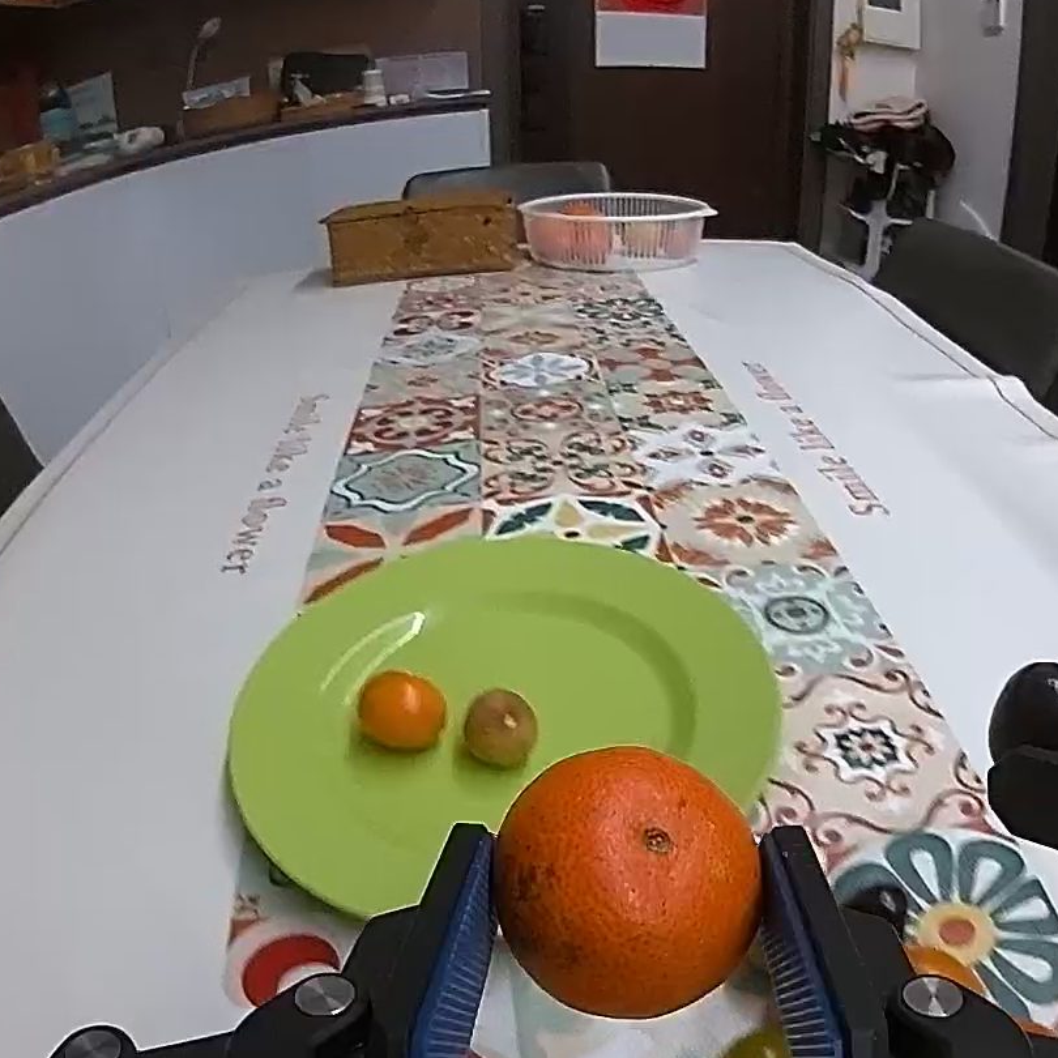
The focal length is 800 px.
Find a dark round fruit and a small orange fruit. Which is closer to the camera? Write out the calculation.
Dark round fruit: at (1045, 705), depth ≈ 14.2 cm
Small orange fruit: at (400, 705), depth ≈ 29.2 cm
Comparison: 14.2 < 29.2
Closer: dark round fruit
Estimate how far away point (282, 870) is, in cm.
24.0
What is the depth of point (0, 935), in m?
0.225
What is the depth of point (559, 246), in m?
0.933
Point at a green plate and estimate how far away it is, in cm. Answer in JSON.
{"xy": [618, 647], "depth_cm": 35.1}
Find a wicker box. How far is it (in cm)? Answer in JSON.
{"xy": [457, 229], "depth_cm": 92.2}
